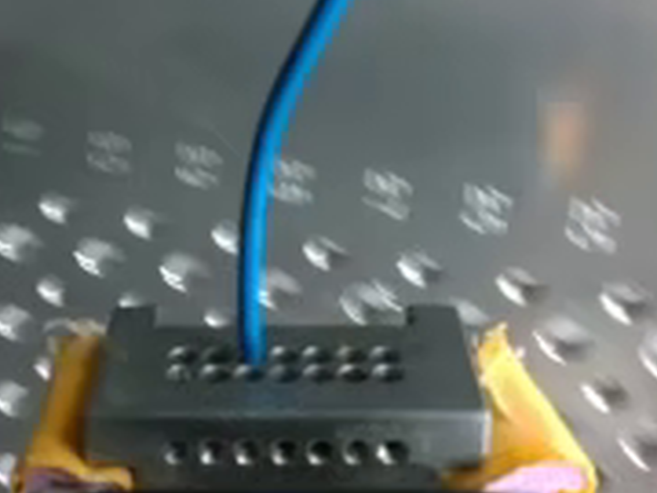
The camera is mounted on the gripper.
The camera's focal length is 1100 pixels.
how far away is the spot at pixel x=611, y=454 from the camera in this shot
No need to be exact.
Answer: 23 cm
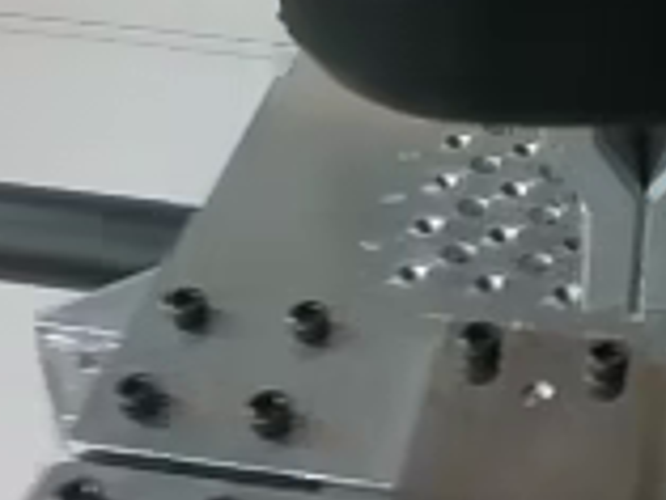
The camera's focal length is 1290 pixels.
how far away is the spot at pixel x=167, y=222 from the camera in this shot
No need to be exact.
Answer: 40 cm
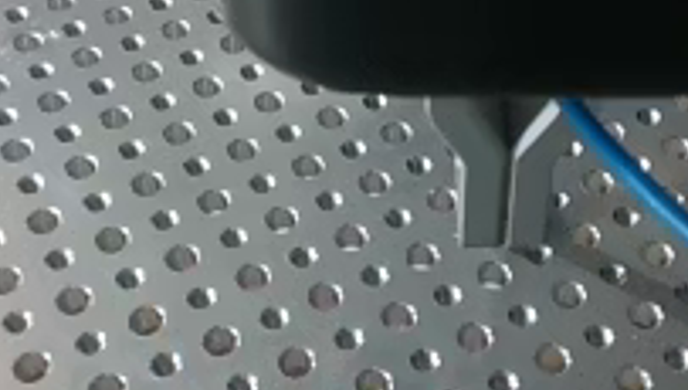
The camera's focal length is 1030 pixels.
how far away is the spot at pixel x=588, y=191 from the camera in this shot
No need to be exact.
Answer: 29 cm
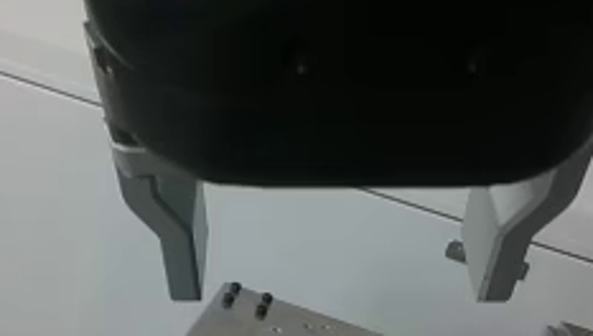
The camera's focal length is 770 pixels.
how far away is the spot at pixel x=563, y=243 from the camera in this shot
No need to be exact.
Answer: 112 cm
